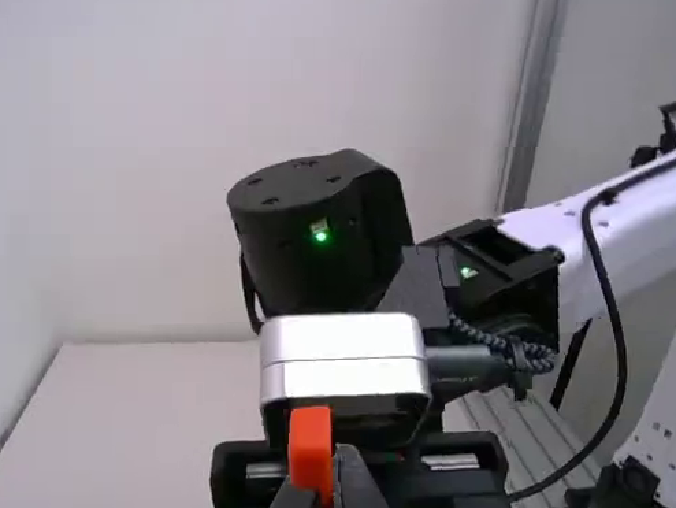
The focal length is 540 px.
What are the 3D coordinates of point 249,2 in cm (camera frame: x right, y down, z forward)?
(-12.6, -35.7, 77.4)

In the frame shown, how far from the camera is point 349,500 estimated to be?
2.77 inches

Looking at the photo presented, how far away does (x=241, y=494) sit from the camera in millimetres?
173

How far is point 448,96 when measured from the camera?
870 millimetres

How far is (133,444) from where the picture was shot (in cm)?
72.3

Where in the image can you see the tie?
(311,447)

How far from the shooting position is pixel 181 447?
0.724 metres

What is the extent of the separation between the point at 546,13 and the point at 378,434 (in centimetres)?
82.9

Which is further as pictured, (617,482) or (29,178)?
(29,178)

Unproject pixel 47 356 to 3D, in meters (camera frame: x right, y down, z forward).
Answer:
(-0.501, 0.177, 0.894)

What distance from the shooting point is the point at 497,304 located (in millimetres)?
255

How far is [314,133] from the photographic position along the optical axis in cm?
86.1

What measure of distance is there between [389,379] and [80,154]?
828 millimetres

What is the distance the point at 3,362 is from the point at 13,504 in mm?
214

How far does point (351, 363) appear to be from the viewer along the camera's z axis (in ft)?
0.422

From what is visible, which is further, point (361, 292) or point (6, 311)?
point (6, 311)

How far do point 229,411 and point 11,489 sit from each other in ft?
0.975

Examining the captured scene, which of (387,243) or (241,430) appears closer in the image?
(387,243)
